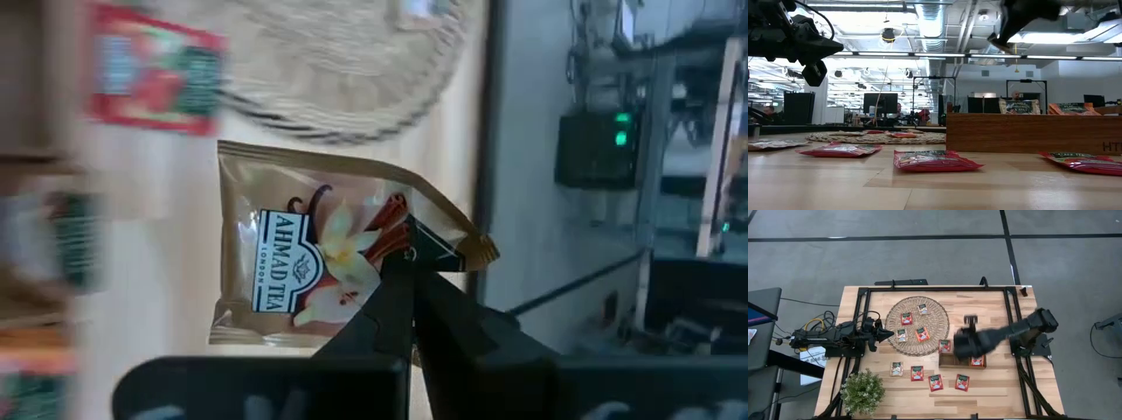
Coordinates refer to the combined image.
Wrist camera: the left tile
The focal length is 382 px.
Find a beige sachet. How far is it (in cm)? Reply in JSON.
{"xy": [315, 269], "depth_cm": 11.1}
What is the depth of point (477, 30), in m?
0.444
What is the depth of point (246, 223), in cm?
10.5
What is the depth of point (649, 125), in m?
2.602
